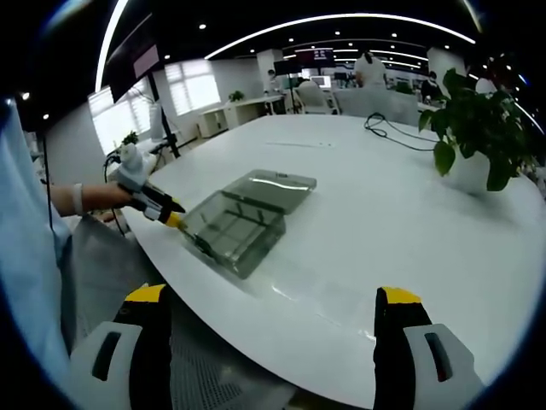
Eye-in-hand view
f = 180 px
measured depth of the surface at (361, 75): 1.513 m
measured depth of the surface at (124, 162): 0.226 m
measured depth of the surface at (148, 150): 0.755 m
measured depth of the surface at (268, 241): 0.256 m
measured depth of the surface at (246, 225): 0.326 m
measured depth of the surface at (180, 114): 3.812 m
